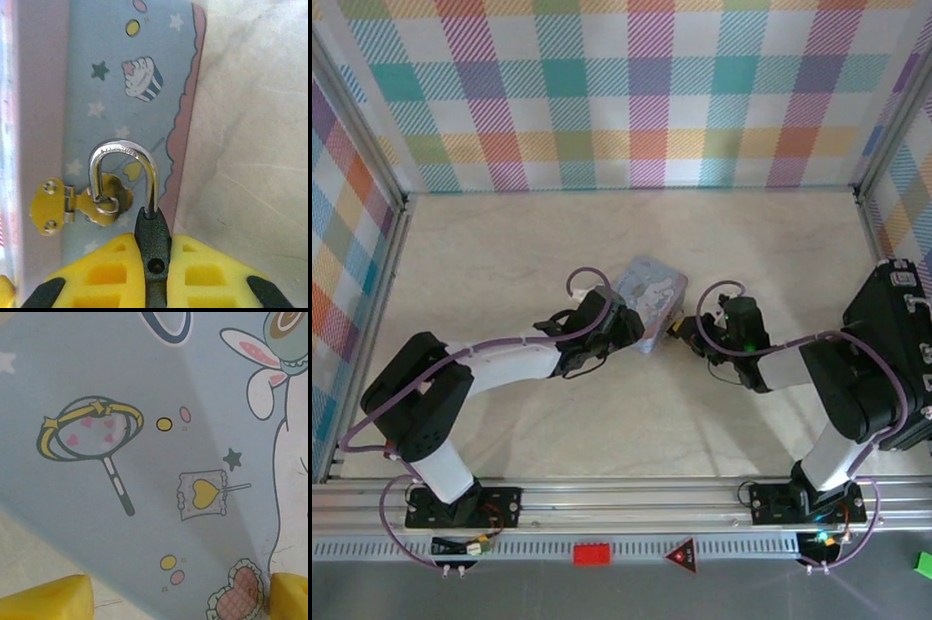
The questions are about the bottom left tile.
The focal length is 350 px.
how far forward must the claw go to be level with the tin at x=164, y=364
Approximately 2.0 cm.

